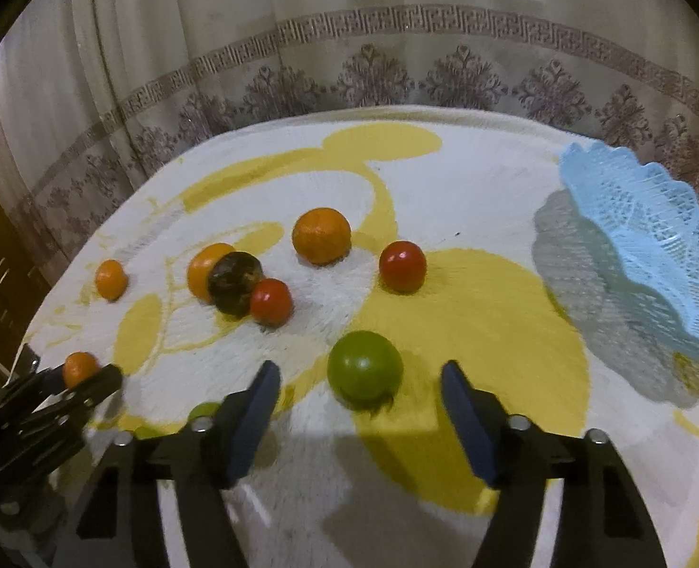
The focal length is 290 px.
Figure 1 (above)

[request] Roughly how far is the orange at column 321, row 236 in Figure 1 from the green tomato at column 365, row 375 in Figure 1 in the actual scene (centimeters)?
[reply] It's about 9.9 centimetres.
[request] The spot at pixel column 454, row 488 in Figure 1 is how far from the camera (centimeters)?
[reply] 9.8 centimetres.
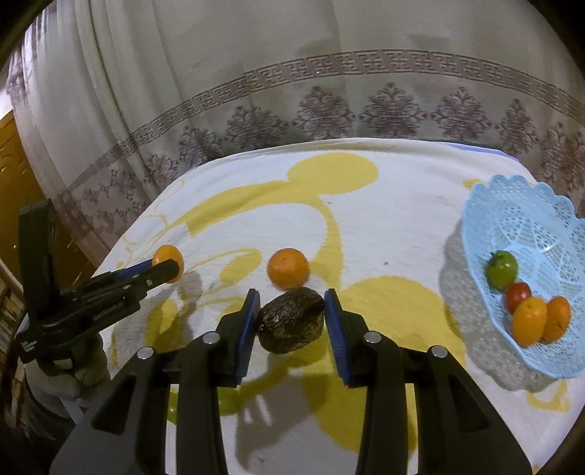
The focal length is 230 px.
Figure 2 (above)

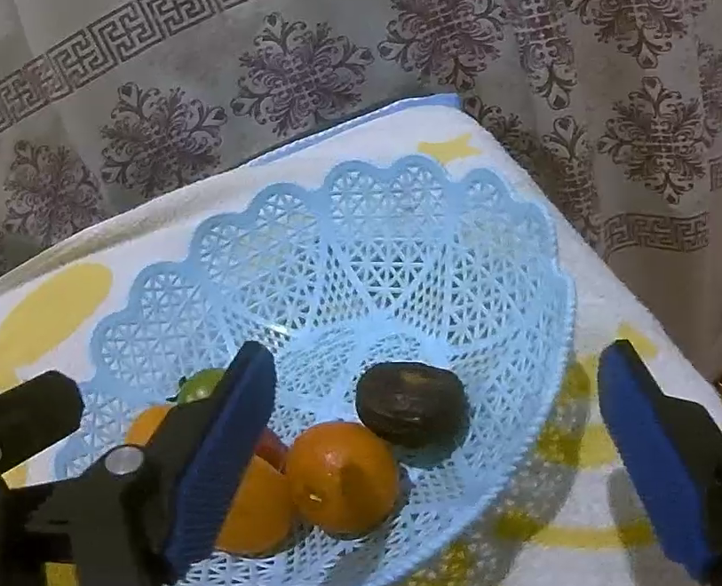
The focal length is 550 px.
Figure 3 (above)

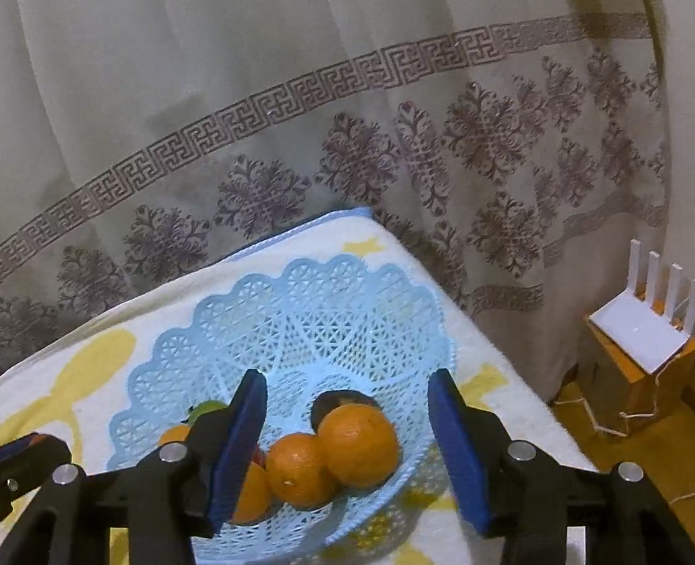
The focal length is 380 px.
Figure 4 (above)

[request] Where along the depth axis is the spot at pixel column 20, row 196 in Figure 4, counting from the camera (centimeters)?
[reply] Depth: 40.3 centimetres.
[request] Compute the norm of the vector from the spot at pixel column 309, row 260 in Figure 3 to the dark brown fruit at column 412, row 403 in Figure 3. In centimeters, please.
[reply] I'd say 12.1 centimetres.
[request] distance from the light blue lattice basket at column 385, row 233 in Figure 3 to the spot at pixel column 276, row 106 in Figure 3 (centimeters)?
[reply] Roughly 31.4 centimetres in a straight line.
